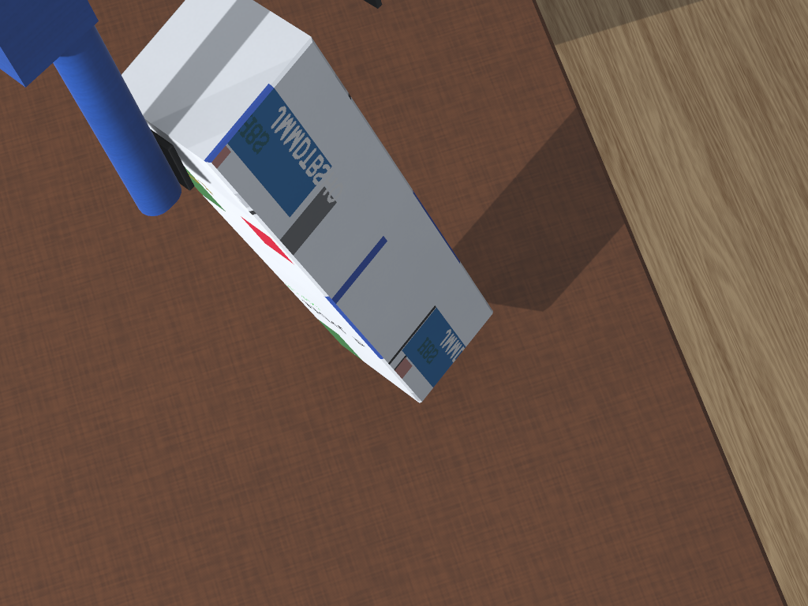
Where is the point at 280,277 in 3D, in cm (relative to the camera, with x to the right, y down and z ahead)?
(-4.0, -0.8, 52.6)

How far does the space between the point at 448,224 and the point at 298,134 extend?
19.8 centimetres

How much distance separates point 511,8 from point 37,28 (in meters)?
0.324

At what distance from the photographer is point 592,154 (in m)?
0.627

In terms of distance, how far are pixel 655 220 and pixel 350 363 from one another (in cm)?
105.4

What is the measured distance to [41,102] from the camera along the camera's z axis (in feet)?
2.081

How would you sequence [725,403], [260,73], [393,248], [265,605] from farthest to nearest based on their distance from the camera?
[725,403]
[265,605]
[393,248]
[260,73]

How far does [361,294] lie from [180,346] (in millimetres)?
129

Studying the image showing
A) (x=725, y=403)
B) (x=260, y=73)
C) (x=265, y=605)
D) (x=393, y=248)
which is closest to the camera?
(x=260, y=73)

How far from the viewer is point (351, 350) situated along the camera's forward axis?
57.6cm

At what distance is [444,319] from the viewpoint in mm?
545

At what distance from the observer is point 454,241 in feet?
2.018

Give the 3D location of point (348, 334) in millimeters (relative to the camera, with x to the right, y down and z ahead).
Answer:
(-18, 10, 533)

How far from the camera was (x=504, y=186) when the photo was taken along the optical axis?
0.623 metres

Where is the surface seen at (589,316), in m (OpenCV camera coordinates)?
(0.069, 0.005, 0.605)

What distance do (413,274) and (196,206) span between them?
0.138 metres

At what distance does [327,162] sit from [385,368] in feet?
0.387

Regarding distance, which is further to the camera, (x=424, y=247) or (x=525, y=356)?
(x=525, y=356)

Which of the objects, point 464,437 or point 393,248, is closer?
point 393,248

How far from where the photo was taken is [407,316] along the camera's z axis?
0.524 metres

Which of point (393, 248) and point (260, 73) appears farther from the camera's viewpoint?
point (393, 248)

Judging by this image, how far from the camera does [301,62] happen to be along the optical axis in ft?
1.345

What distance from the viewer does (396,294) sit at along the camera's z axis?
51.1 cm
